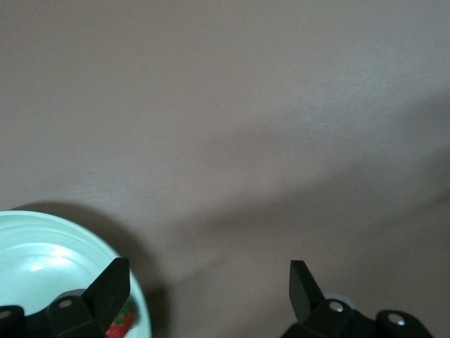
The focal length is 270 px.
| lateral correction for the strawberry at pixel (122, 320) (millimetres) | 68 left |
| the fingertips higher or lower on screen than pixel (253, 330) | higher |
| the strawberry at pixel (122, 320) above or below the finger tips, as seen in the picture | below |
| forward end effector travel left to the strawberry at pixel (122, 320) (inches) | 1.3 |
